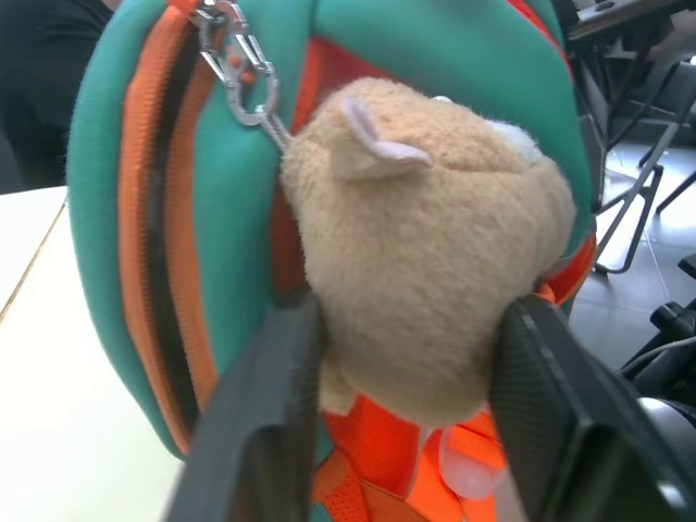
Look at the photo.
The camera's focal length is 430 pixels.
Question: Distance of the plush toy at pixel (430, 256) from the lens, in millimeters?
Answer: about 77mm

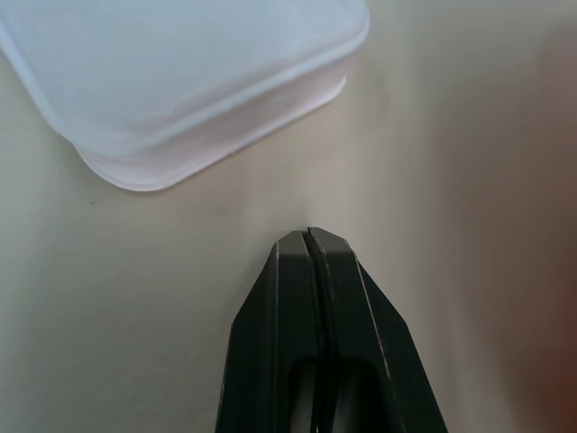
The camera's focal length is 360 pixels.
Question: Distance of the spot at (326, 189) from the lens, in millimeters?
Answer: about 107mm

